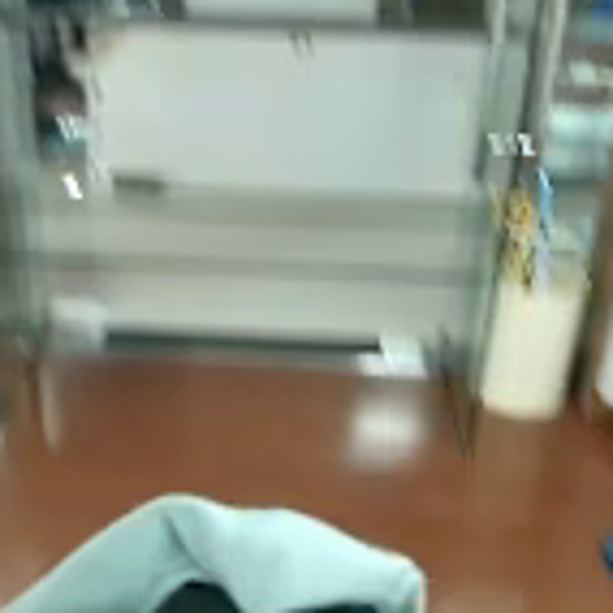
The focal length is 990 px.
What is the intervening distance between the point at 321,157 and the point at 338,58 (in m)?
0.256

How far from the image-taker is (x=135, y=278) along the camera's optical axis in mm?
2790

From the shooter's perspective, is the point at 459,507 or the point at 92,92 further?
the point at 92,92

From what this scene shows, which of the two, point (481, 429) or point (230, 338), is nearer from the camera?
point (481, 429)

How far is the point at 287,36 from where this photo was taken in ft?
8.284

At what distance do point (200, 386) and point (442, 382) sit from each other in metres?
0.647

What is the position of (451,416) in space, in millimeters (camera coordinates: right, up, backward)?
(364, -279, -2508)

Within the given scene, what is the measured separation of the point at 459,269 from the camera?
276.2cm

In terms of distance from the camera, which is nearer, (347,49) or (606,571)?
(606,571)

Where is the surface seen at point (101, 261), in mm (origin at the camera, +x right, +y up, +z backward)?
(-576, 128, -2767)

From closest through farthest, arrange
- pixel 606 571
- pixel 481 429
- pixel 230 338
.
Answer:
pixel 606 571 → pixel 481 429 → pixel 230 338

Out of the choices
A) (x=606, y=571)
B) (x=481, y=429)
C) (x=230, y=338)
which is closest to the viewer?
(x=606, y=571)

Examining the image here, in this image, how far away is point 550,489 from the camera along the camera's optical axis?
2.230 metres

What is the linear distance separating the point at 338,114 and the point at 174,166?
454 mm

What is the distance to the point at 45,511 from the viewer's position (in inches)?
79.50

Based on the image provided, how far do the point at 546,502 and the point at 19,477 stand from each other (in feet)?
3.794

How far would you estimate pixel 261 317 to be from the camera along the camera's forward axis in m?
2.841

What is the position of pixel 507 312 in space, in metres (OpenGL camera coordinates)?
(0.504, -0.018, -2.530)

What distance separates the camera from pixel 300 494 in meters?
2.144

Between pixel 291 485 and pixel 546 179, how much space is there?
96.4 centimetres

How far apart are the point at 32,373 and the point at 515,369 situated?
1.256 m

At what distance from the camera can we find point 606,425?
2511 millimetres

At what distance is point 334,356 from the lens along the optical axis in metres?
2.768
